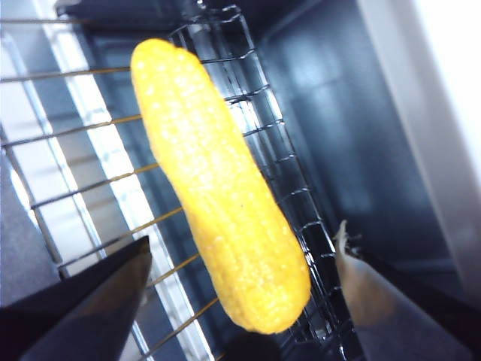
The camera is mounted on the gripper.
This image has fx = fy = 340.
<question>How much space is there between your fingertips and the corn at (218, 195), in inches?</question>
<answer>That's about 0.9 in.</answer>
